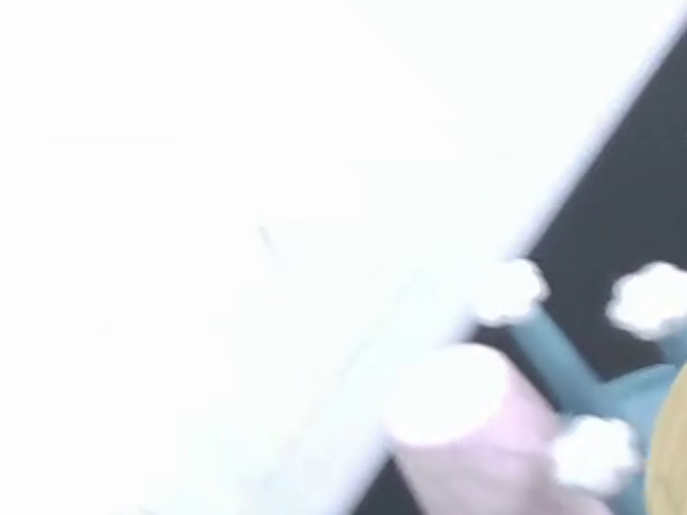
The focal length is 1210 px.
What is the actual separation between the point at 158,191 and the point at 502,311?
18.9 cm

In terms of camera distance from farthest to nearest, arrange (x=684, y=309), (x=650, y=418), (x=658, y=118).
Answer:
(x=658, y=118)
(x=650, y=418)
(x=684, y=309)

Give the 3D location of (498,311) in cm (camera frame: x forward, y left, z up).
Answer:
(52.6, -6.7, -2.3)

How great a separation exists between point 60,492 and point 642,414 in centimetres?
29.8

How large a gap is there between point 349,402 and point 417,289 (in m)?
0.083

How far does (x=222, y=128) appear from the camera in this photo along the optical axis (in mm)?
627

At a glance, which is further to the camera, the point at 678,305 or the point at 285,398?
the point at 285,398

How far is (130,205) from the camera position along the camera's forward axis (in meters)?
0.595

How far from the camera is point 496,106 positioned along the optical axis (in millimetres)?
764

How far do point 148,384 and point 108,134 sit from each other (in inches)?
5.07

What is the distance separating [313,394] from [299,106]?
0.163 m

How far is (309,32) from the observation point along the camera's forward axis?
0.658 metres

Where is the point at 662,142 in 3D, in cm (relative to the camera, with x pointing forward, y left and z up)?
(79.4, -20.5, 7.4)

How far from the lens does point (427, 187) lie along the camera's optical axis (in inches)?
28.78

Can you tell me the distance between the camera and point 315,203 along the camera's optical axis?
675mm

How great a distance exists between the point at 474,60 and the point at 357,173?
115 millimetres

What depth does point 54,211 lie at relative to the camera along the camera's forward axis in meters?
0.568

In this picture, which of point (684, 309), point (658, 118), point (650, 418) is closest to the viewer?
point (684, 309)

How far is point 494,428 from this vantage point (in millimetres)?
487

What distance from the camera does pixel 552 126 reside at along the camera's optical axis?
2.629 ft

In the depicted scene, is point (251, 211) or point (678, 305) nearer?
point (678, 305)

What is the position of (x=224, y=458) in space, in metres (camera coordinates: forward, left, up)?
(0.650, 0.065, -0.109)
